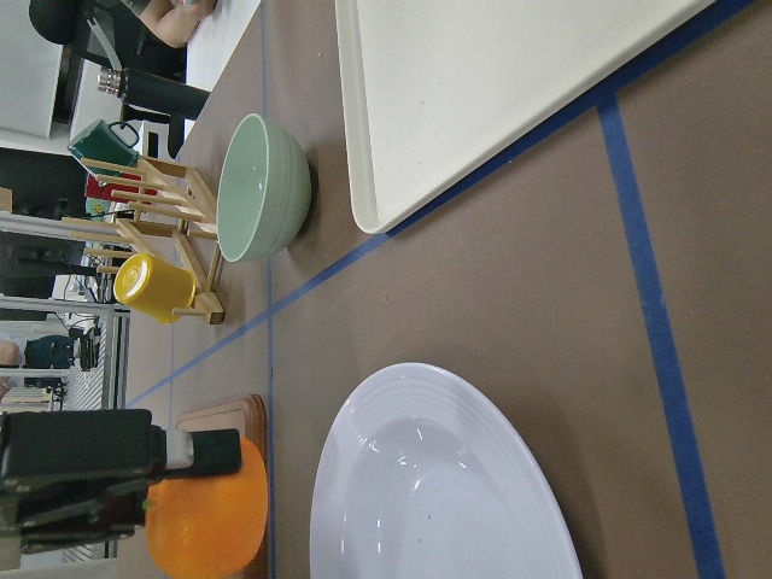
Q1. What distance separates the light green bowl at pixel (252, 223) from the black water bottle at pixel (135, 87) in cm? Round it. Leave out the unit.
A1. 78

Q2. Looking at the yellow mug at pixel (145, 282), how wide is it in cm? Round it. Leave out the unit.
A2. 7

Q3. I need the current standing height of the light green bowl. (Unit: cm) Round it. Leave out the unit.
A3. 6

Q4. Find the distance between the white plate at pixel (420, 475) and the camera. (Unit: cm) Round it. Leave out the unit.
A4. 32

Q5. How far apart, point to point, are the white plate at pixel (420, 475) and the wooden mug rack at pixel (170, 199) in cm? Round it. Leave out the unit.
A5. 54

